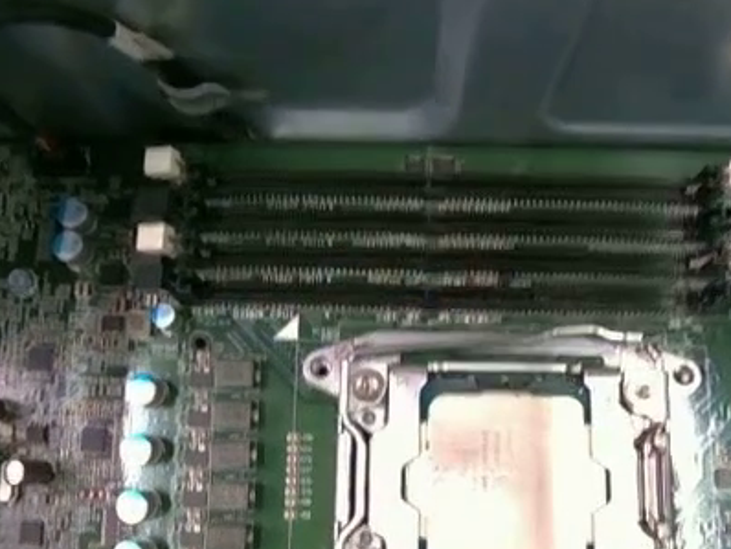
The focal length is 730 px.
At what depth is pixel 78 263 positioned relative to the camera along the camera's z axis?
0.198 metres

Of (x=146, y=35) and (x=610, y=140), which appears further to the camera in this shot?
(x=610, y=140)

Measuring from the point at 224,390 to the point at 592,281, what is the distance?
0.330 feet

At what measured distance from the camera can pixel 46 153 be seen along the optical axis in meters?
0.199

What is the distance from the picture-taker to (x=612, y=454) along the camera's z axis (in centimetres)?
17.6

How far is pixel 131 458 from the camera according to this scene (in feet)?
0.585

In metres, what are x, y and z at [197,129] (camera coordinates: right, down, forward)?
(-0.046, -0.039, 0.204)

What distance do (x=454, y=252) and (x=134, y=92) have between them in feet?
0.298

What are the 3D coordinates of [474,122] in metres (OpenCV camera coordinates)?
(0.029, -0.040, 0.197)

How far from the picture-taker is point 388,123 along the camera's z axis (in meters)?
0.204

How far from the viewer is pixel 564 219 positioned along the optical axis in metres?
0.197

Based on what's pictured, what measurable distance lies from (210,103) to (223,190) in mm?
23

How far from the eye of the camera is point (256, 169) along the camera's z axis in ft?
0.667

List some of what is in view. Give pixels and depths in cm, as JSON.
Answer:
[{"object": "cpu", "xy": [504, 481], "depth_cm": 17.4}]

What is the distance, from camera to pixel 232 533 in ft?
0.570

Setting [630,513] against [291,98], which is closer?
[630,513]

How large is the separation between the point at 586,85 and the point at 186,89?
0.098 m
